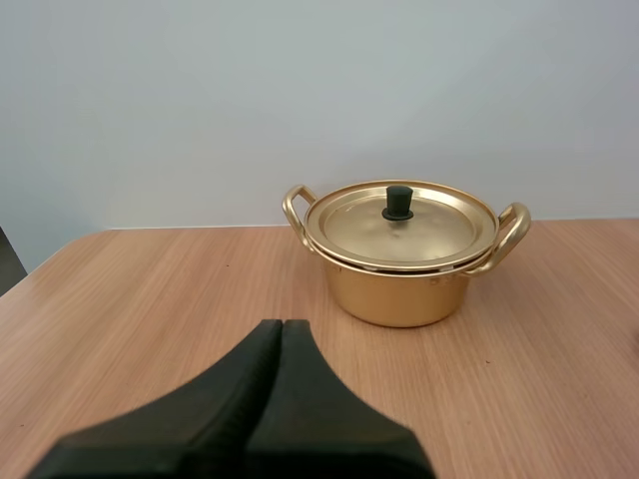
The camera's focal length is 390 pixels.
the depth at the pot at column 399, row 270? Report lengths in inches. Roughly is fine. I'd say 11 in.
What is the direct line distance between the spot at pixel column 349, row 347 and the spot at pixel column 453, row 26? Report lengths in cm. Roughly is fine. Just about 33 cm.
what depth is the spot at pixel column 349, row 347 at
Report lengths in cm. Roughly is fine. Maybe 31 cm.
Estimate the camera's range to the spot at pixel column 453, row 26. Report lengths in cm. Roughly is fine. The depth is 39 cm.
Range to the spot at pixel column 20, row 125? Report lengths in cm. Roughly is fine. I'd say 46 cm.
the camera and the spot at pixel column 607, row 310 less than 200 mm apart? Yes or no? no
